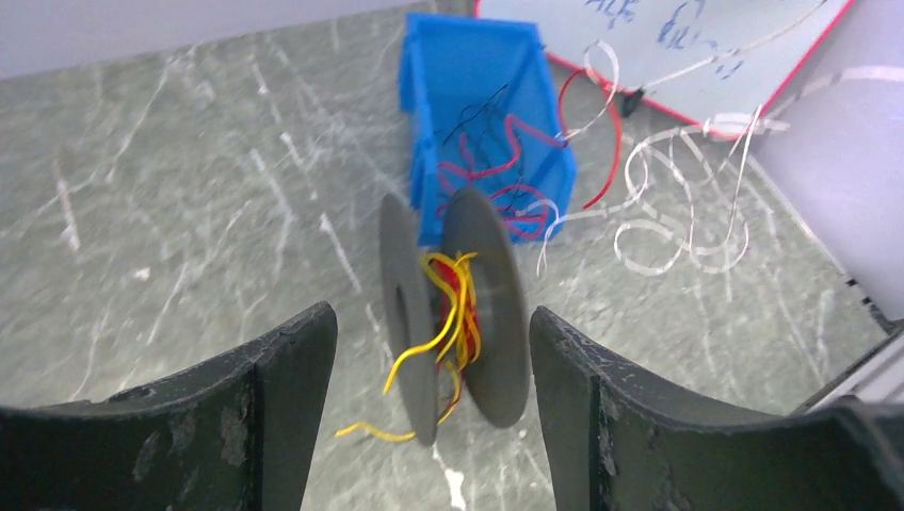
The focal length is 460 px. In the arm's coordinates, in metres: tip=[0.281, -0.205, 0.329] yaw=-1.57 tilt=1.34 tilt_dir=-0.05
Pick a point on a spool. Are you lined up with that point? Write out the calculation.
Spool: at (497, 373)
Where the gripper would land if lowered straight down: (370, 421)
Error right in the image: about 0.087 m
Error up in the image: about 0.026 m
Image right, in the arm's axes = (cos(yaw), sin(yaw)) = (cos(-1.57), sin(-1.57)) = (0.001, -1.000)
Image up, in the arm's axes = (-sin(yaw), cos(yaw)) = (1.000, 0.001)
Move = error right * image right + error up * image up = 0.087 * (0.001, -1.000) + 0.026 * (1.000, 0.001) = (0.026, -0.087) m
Goal = tip + move = (0.281, -0.205) + (0.026, -0.087) = (0.307, -0.292) m
Distance to move = sqrt(0.026^2 + (-0.087)^2) = 0.091 m
Lined up (within 0.02 m)? 0.091 >= 0.02, so no
